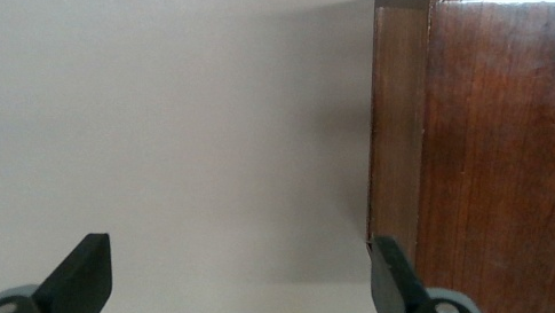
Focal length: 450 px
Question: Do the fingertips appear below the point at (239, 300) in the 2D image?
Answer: no

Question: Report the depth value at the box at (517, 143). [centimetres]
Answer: 38.0

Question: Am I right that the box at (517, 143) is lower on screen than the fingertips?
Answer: no

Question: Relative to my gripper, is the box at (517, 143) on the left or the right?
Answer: right

